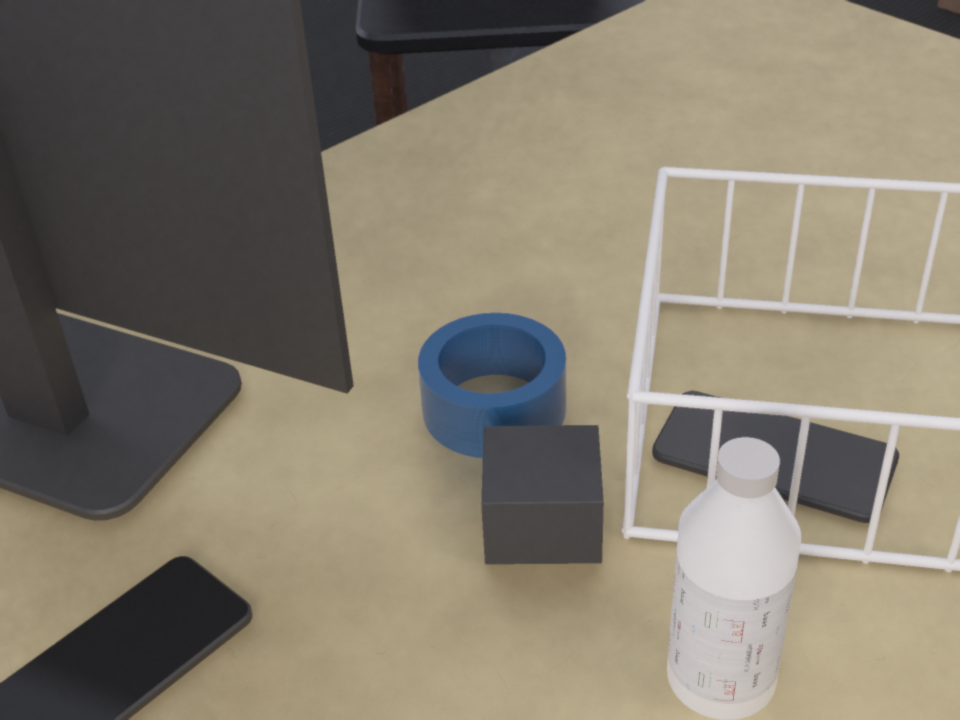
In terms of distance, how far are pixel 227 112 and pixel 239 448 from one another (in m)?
0.297

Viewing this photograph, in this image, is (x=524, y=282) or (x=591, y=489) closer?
(x=591, y=489)

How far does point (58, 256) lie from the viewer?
835 mm

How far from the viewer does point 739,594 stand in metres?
0.653

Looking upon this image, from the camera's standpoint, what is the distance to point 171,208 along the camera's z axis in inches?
29.83

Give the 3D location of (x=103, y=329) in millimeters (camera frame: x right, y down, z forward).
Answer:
(-297, -24, 1008)

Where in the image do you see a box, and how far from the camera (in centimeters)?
[542,495], 78.4 centimeters

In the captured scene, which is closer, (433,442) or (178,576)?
(178,576)

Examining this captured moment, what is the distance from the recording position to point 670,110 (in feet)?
4.128

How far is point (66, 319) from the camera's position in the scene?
3.348ft

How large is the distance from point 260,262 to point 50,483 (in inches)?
9.89

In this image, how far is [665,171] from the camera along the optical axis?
36.97 inches

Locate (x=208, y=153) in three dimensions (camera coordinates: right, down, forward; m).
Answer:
(-0.152, -0.115, 0.716)

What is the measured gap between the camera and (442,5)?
184.0 centimetres

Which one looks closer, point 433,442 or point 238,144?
point 238,144

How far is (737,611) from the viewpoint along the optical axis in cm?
66.1

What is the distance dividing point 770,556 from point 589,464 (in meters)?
0.180

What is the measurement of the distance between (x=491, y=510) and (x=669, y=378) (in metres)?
0.226
